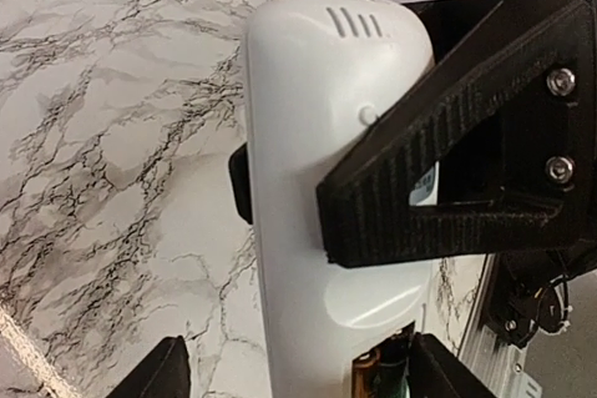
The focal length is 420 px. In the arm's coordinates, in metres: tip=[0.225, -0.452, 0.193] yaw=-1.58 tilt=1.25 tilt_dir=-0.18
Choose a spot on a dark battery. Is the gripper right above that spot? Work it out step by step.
Dark battery: pixel (365, 367)
Where the gripper would land: (298, 358)
Gap right in the image ≈ 0.010 m
Gap up in the image ≈ -0.005 m
Image right, in the arm's axes = (cos(yaw), sin(yaw)) = (cos(-1.58), sin(-1.58)) = (-0.009, -1.000)
Image up, in the arm's axes = (-sin(yaw), cos(yaw)) = (1.000, -0.009)
Move = gap right · image right + gap up · image up = 0.010 · (-0.009, -1.000) + (-0.005) · (1.000, -0.009) = (-0.005, -0.010) m
New position = tip + move = (0.225, -0.452) + (-0.005, -0.010) = (0.220, -0.462) m
Length of the move = √((-0.005)² + (-0.010)²) = 0.011 m
Lined up (within 0.02 m)? 0.011 < 0.02, so yes
